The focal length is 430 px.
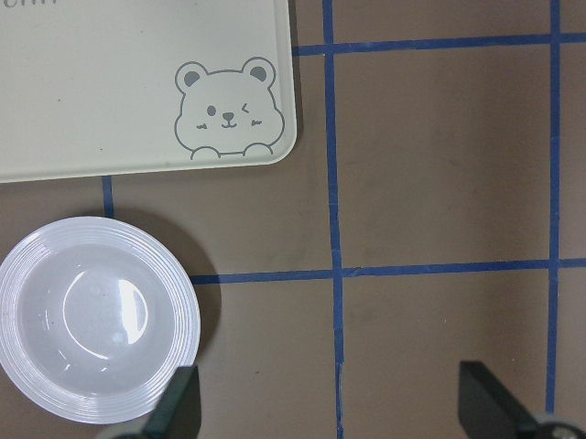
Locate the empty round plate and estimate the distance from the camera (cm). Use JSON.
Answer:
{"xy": [91, 320], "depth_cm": 47.3}

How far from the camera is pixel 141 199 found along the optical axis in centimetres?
46.3

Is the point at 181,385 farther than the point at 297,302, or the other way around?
the point at 297,302

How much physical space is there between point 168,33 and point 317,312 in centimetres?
33.7

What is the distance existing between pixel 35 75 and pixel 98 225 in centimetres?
17.4

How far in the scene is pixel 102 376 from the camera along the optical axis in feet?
1.547

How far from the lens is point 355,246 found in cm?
46.7

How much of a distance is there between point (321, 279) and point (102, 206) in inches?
9.98

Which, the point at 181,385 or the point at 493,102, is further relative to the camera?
the point at 493,102

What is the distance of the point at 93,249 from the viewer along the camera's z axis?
44.7 centimetres

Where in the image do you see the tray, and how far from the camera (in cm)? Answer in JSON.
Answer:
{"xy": [137, 83], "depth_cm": 44.7}

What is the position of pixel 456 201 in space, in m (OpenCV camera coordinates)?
(0.174, -0.019, 0.460)

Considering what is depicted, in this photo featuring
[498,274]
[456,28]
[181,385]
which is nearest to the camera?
[181,385]

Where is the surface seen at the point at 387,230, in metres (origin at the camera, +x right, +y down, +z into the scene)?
(0.101, 0.011, 0.464)

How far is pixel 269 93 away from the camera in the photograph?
0.447m

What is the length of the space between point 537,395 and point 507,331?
0.086 m

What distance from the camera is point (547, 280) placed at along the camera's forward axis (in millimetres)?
469

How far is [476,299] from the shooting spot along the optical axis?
1.550 feet

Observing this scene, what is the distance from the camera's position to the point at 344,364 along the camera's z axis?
483 millimetres
